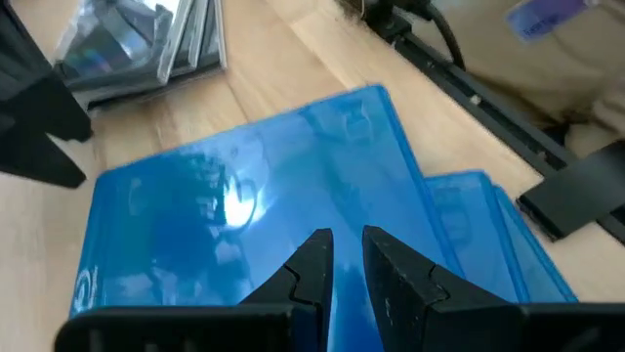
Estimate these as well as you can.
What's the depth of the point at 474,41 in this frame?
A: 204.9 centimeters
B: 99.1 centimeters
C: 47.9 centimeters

C

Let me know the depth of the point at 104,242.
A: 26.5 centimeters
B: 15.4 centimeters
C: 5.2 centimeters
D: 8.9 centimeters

B

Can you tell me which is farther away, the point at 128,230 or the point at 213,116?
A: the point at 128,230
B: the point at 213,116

B

